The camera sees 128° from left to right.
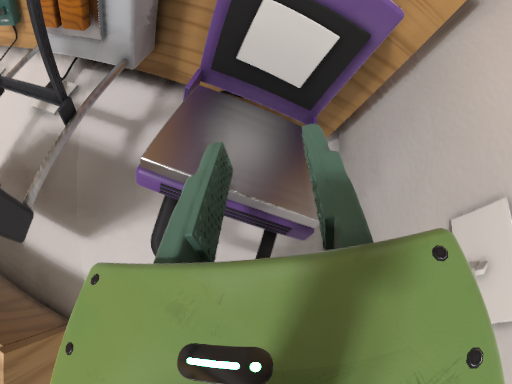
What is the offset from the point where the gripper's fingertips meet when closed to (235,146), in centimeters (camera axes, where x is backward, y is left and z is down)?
(-7.3, 2.6, -1.1)

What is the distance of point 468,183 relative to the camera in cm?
18.1

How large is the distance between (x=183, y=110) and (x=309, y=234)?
0.178m

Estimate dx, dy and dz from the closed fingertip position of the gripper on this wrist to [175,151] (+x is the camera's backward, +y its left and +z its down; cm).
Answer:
(-3.9, 7.4, -0.1)

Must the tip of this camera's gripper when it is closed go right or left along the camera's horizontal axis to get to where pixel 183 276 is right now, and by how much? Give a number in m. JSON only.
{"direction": "left", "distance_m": 0.024}

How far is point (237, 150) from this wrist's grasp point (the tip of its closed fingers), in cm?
7.5

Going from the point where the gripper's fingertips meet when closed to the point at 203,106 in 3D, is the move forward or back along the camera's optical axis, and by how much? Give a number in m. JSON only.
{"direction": "forward", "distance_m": 0.096}

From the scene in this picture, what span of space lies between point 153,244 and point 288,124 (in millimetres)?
214

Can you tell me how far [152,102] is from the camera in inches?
15.45

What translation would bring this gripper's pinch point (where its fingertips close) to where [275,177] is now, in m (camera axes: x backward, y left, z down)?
(-0.068, -0.012, 0.019)

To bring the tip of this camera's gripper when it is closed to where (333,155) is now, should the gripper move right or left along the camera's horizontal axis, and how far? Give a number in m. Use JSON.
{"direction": "right", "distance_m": 0.027}

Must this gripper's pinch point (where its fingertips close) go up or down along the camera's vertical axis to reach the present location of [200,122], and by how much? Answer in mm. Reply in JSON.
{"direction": "up", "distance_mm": 37}

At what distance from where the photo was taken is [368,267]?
41 millimetres

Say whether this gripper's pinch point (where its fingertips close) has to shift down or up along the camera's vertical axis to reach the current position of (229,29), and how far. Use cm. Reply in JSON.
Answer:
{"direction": "up", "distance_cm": 16.5}

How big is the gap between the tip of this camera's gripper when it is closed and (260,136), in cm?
10.4

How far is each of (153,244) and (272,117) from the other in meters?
0.204

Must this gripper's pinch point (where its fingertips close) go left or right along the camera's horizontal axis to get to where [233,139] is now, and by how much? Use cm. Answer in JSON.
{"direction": "left", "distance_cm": 2.8}

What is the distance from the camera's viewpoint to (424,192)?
247 mm

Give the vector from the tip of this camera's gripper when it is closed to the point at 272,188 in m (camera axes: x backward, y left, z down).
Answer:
(-0.057, -0.008, 0.030)

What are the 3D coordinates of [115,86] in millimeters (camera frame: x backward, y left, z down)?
(-376, 291, -219)
